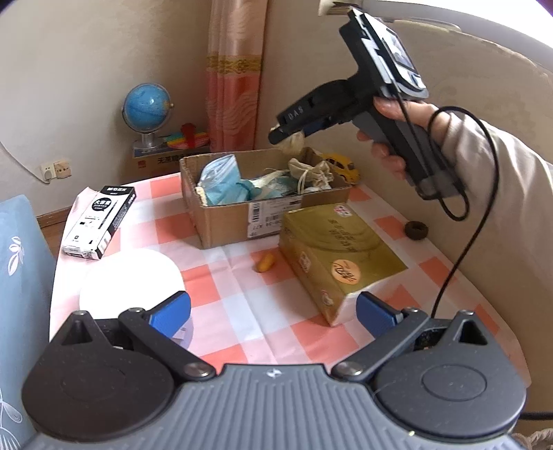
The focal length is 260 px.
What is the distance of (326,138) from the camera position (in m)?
0.60

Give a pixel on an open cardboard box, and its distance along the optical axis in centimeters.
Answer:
[225,222], 30.5 centimeters

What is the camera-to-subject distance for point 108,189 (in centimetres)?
37.4

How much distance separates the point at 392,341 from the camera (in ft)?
0.22

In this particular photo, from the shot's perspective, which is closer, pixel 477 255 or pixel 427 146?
pixel 427 146

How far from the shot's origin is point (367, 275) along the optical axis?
24.2 centimetres

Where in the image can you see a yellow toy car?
[340, 166]

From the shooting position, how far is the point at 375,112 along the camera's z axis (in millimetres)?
199

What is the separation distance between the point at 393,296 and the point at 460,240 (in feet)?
0.59

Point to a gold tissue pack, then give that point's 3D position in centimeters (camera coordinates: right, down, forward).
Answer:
(339, 256), at (6.7, 2.4, 25.6)

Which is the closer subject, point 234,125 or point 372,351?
point 372,351

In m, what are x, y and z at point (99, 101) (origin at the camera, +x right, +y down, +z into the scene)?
(-0.782, -0.588, 0.849)

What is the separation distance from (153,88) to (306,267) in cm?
97.5

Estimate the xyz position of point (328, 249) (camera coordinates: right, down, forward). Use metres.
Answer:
(0.056, 0.017, 0.263)

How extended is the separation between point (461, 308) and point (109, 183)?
142.9 cm

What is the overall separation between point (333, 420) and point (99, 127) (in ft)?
4.30

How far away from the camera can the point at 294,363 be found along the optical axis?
0.23 meters

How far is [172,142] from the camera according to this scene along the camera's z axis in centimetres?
101.9

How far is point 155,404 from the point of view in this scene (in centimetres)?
4.5

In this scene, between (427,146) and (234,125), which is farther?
(234,125)

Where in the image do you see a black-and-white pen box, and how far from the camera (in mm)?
(99,222), 313 mm

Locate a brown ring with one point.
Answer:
[415, 229]
